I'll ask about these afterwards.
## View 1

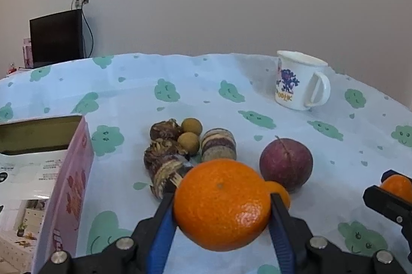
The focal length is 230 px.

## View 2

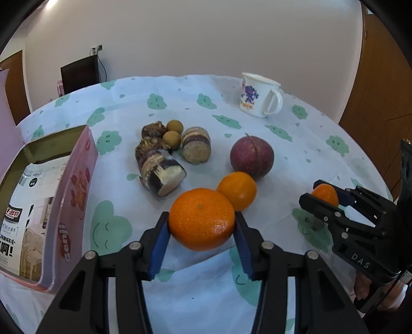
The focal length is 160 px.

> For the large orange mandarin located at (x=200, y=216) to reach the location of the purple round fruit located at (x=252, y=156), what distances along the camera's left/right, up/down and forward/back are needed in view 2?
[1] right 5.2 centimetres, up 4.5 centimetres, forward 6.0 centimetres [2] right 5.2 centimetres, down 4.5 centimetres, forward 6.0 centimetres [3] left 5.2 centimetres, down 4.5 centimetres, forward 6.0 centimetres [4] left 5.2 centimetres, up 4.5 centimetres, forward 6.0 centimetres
1
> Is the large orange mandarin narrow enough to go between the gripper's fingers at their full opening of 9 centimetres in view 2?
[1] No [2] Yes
2
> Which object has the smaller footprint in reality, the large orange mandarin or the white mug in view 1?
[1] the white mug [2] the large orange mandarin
2
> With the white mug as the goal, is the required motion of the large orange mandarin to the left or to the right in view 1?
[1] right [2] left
1
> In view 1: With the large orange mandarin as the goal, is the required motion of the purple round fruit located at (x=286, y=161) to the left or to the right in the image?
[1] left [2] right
1
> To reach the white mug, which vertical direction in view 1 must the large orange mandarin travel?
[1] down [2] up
2
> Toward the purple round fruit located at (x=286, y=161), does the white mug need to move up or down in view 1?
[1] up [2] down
2
